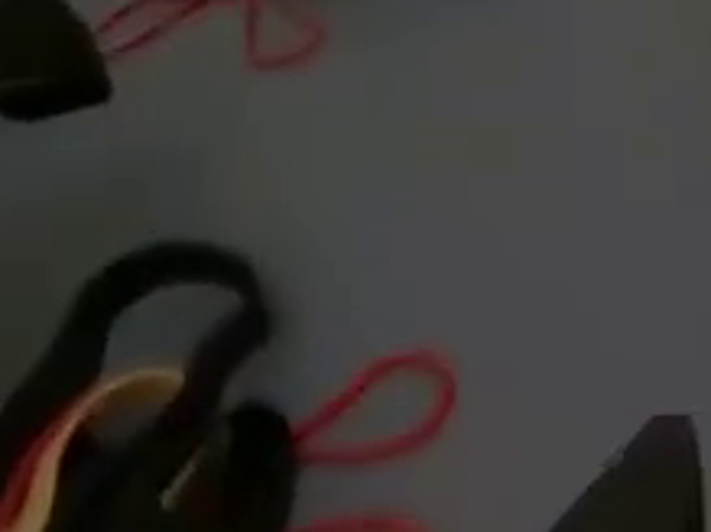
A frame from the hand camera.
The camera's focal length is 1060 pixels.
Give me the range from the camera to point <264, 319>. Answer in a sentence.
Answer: I'd say 31.9cm.
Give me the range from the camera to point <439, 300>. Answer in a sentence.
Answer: Its depth is about 29.9cm.
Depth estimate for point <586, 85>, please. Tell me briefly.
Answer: Maybe 33.0cm.
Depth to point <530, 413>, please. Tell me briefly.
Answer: About 25.8cm from the camera.
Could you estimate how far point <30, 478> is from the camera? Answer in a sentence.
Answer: It's about 29.4cm away.
